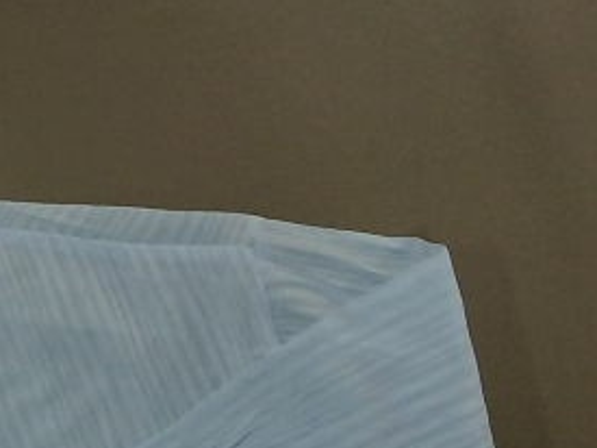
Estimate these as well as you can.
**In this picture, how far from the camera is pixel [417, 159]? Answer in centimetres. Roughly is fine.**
33 centimetres

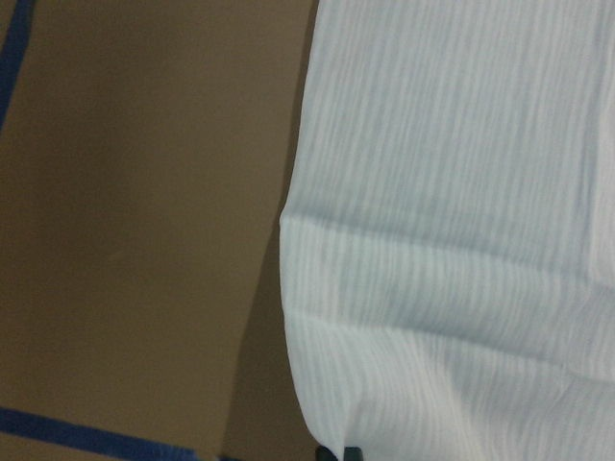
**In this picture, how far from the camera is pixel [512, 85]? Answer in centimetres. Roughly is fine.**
21 centimetres

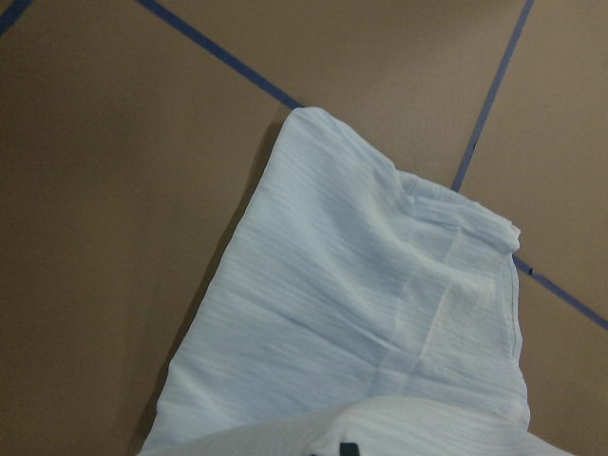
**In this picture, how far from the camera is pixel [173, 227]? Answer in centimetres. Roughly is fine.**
35 centimetres

